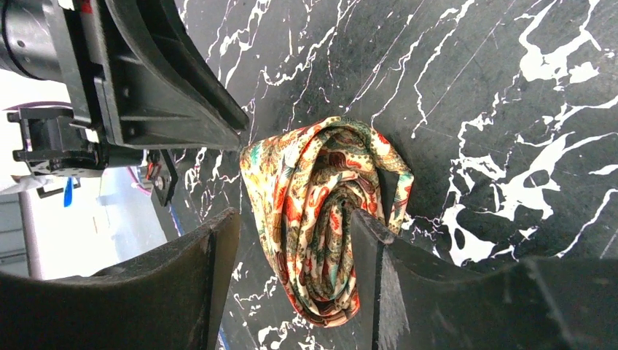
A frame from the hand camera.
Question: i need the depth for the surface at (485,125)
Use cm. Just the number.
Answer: 13.9

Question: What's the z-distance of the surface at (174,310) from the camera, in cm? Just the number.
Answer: 7.8

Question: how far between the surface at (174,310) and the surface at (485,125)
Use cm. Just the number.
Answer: 13.9

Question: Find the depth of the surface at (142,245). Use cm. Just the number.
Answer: 57.9

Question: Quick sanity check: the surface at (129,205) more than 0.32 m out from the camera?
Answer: yes

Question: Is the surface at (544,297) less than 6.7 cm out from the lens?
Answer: yes

